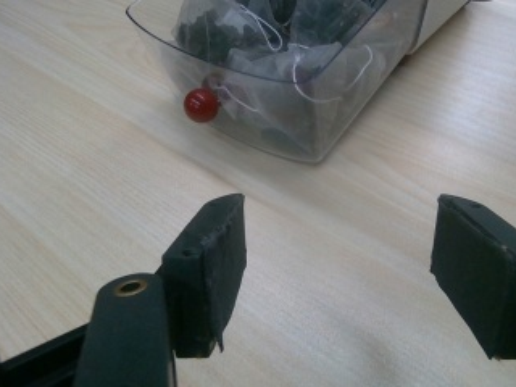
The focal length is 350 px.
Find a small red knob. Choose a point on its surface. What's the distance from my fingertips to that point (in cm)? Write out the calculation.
Where the fingertips would meet: at (335, 213), depth ≈ 11.2 cm
Small red knob: at (202, 104), depth ≈ 17.6 cm
Forward = object depth − fingertip depth = 17.6 − 11.2 = 6.4 cm
Right of the fingertips ≈ -6.2 cm
Down from the fingertips ≈ -5.1 cm
Total distance = √(forward² + right² + down²) = √(6.4² + (-6.2)² + (-5.1)²) = 10.3 cm
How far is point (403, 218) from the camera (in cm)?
17.6
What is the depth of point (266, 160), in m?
0.200
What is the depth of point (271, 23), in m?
0.211
